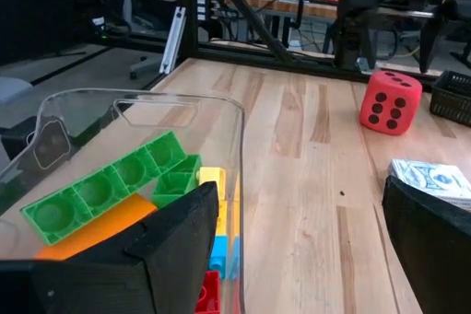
Q: What distance along the pointing axis separates the jaws from the pink-red die at [394, 89]? Measure in cm.
A: roughly 35.0 cm
Q: Which side would I find the pink-red die at [394, 89] on relative to my fingers, left or right?
A: right
